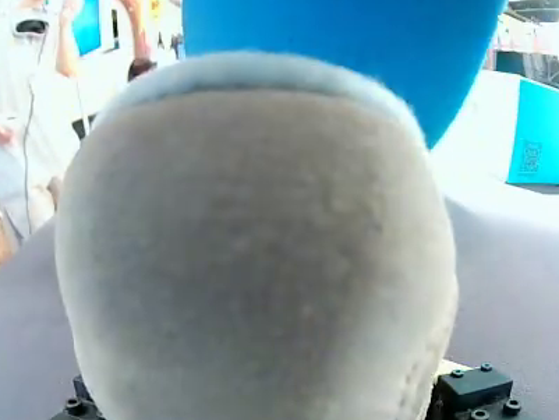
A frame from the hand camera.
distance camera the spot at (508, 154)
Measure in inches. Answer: 11.1
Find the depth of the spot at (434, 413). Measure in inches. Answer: 2.5
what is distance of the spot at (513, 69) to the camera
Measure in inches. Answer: 152.7
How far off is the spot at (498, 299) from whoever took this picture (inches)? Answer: 5.4
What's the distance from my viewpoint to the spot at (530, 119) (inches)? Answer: 9.9
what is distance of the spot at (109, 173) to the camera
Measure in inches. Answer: 1.5
